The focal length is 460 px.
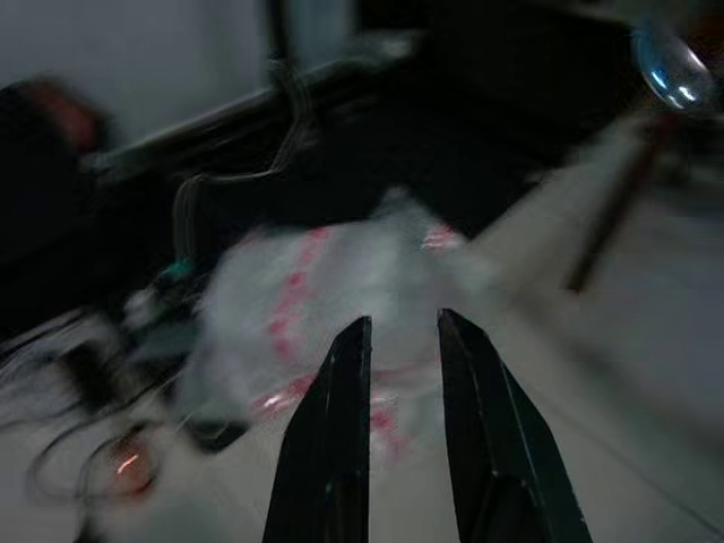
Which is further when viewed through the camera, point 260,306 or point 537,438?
point 260,306

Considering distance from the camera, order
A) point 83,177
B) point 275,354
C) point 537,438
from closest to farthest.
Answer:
1. point 537,438
2. point 275,354
3. point 83,177

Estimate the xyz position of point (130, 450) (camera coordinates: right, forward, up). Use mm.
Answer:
(-430, 835, -327)

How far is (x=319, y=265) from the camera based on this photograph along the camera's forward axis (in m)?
0.798

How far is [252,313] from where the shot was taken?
779 millimetres

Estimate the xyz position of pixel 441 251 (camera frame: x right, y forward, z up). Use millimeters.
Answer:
(180, 1123, 47)

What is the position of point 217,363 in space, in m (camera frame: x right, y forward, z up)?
(-0.269, 0.830, -0.166)

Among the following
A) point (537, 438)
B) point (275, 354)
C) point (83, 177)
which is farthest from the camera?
point (83, 177)

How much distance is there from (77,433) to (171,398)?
18.3cm

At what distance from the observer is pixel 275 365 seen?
779mm

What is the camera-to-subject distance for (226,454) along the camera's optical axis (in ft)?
2.771

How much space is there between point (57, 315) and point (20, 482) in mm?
347

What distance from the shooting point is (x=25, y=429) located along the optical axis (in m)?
0.861

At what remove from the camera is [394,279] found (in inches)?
29.90

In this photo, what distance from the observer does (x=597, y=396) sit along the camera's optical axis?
0.926 metres

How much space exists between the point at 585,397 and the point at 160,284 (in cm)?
92.9

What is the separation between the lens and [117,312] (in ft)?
3.231

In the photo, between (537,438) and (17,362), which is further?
(17,362)

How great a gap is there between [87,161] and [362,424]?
1043mm

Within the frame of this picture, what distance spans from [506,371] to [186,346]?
3.034ft

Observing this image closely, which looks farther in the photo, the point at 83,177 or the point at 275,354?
the point at 83,177

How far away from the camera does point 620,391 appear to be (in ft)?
3.061

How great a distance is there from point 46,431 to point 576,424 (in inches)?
39.48
